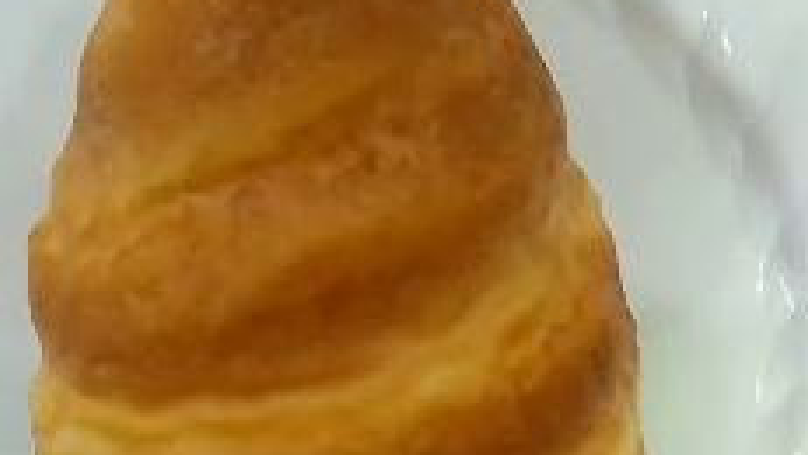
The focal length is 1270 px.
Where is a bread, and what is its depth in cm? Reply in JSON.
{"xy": [341, 428], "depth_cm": 9.8}
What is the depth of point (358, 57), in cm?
9.8
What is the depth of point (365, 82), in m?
0.098
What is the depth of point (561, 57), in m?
0.123
